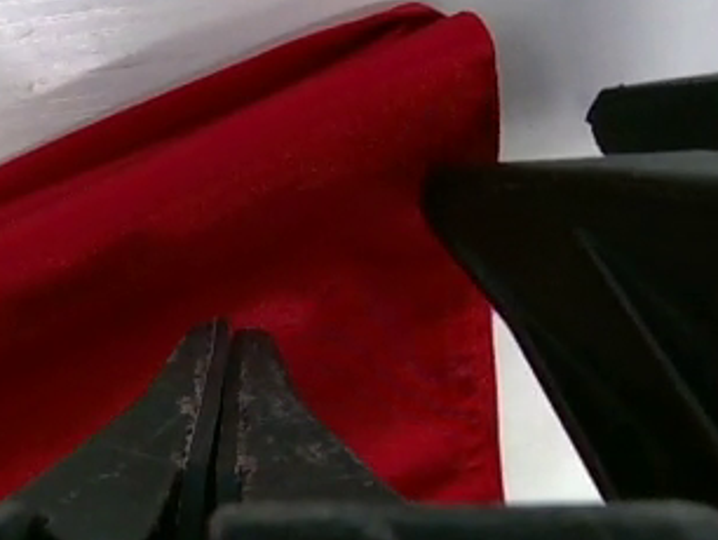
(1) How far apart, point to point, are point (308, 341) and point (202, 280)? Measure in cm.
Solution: 3.5 centimeters
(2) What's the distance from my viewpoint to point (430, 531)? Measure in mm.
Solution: 34 millimeters
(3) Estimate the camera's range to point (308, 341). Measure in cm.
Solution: 20.0 centimeters
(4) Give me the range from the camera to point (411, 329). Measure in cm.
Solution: 21.5 centimeters
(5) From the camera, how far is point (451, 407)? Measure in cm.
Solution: 23.6 centimeters
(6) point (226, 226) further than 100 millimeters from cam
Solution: Yes
